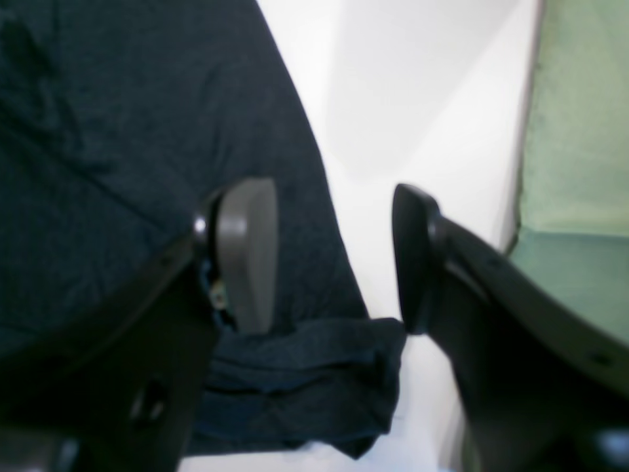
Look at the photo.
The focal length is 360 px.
Please determine how far apart the cloth at (76, 164) and the point at (444, 265) are. Reply in plain English.
=> They're about 180 mm apart.
Give the depth of the cloth at (76, 164) relative to the camera. Reply in plain English.
=> It's 180 mm away.
depth of the point at (544, 269)
Reply in plain English.
=> Roughly 288 mm.
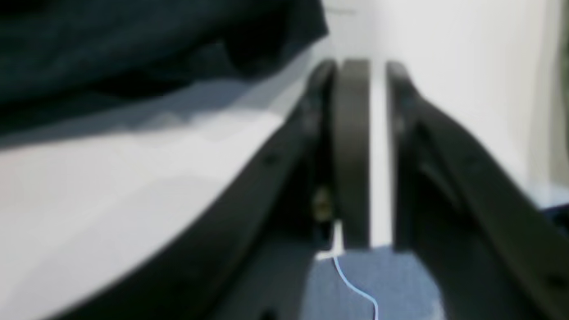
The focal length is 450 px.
Please determine how far apart the point at (32, 284) and the point at (521, 92) are. Reply in plain English.
=> They're about 190 mm apart.
Give the depth of the point at (373, 44) relative to the camera. Reply in plain English.
=> It's 163 mm away.
depth of the point at (6, 67)
Reply in plain English.
=> Roughly 136 mm.
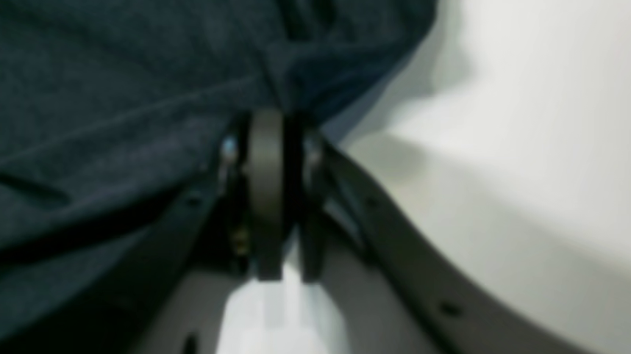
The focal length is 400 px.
Please determine how far apart the shirt at (35, 56) and the point at (476, 158) are. Reply in plain English.
=> They're about 148 mm apart.
Give the depth of the shirt at (35, 56) relative to the camera. Reply in plain English.
=> It's 131 mm away.
depth of the point at (628, 192)
Reply in plain English.
=> Roughly 119 mm.
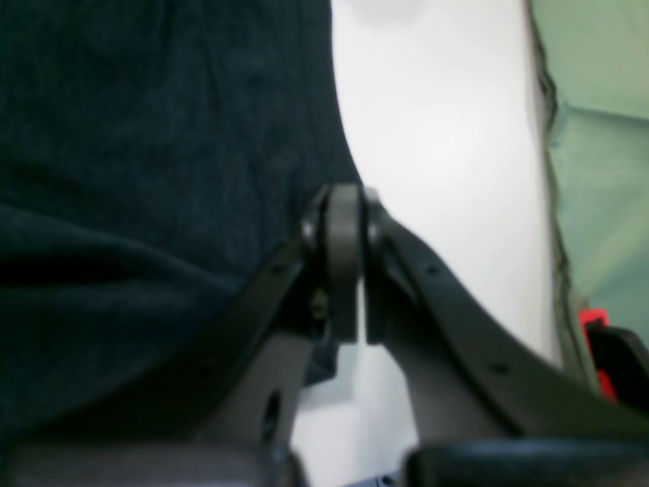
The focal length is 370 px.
Please determine how far apart the T-shirt at (92, 136) and the point at (247, 88) are. Reply in plain English.
=> They're about 59 mm apart.
Give the depth of the T-shirt at (92, 136) relative to the camera. Reply in plain English.
=> It's 130 mm away.
depth of the point at (286, 60)
Reply in plain English.
=> Roughly 167 mm.
